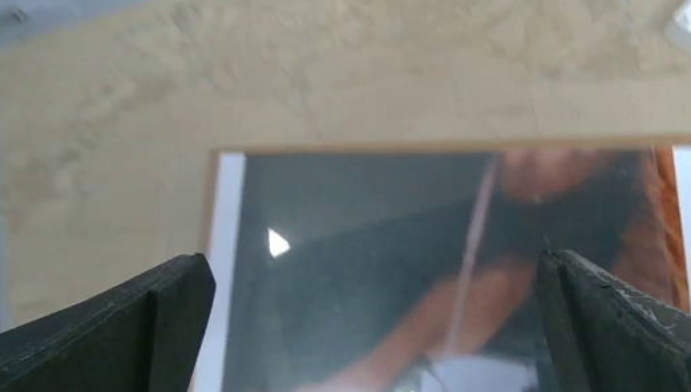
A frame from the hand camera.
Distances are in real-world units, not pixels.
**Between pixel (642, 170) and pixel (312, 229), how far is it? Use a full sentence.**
From pixel (312, 229) to pixel (642, 170) it is 20.2 cm.

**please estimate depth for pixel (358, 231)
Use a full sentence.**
The distance from the camera to pixel (358, 231) is 35.0 cm.

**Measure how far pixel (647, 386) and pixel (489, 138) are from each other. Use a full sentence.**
Pixel (489, 138) lies at a distance from pixel (647, 386) of about 27.6 cm.

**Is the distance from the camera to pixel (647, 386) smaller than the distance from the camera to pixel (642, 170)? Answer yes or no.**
Yes

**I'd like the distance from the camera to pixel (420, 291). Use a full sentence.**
Pixel (420, 291) sits 33.3 cm from the camera.

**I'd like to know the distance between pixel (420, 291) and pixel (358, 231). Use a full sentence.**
Measured in 3D, the distance from pixel (420, 291) to pixel (358, 231) is 5.2 cm.

